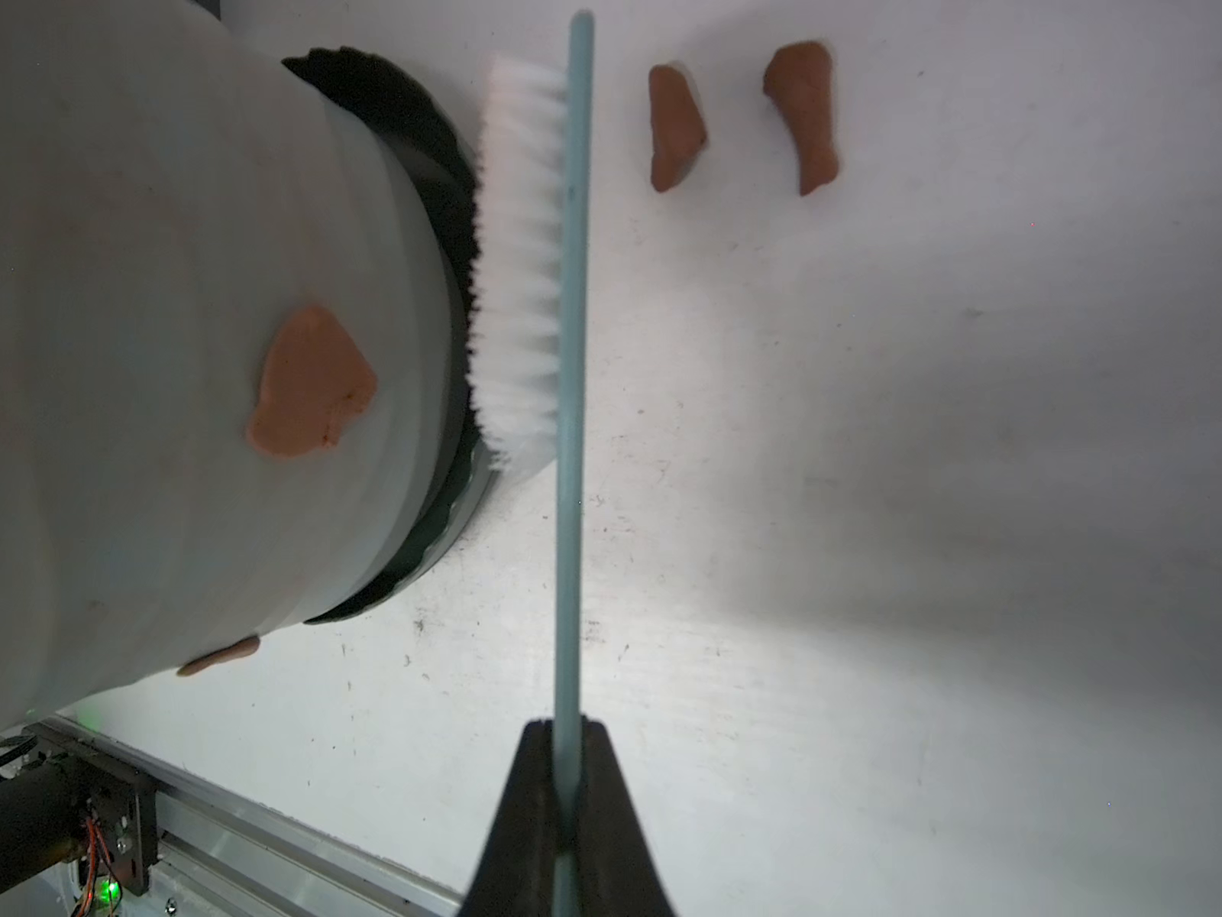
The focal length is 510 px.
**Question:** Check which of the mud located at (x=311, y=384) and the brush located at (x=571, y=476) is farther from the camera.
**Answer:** The mud

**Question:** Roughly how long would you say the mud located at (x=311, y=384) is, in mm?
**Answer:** 39 mm

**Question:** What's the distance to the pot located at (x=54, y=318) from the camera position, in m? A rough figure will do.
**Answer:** 0.09 m

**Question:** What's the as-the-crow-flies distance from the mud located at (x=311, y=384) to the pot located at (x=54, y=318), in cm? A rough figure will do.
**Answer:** 5 cm

